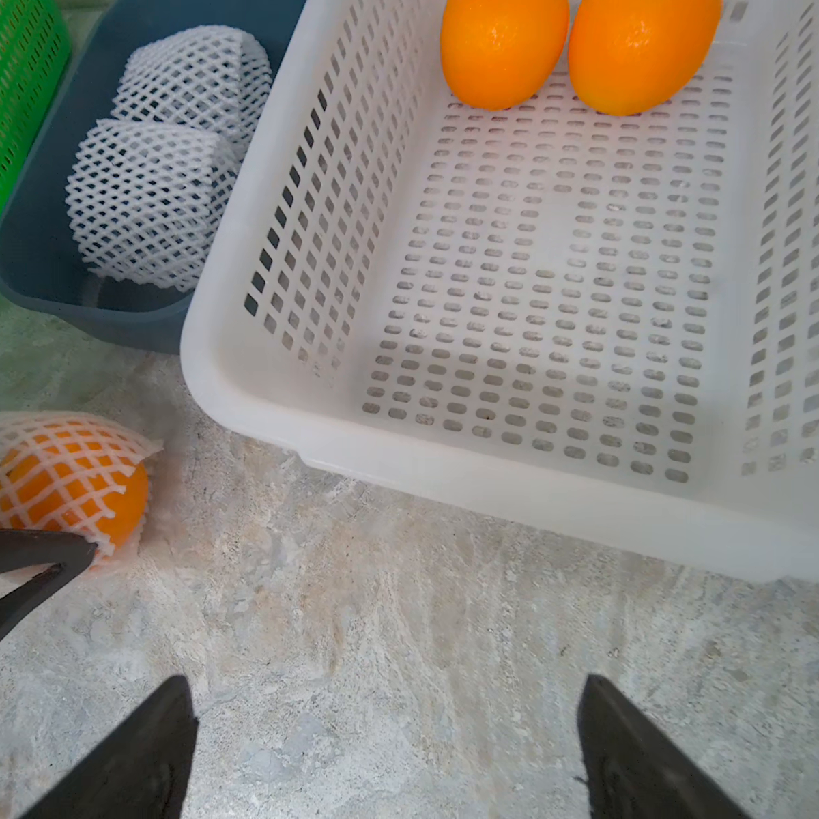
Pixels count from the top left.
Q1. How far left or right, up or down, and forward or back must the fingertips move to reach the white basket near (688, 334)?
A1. 16.1 cm right, 2.2 cm up, 17.8 cm forward.

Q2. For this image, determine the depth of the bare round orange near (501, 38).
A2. Approximately 26.3 cm.

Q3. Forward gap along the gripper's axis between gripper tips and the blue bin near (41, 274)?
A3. Approximately 23.7 cm.

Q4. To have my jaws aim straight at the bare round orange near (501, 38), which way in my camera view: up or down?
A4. Up.

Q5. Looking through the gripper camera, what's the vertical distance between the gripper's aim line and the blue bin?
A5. 4.1 cm up.

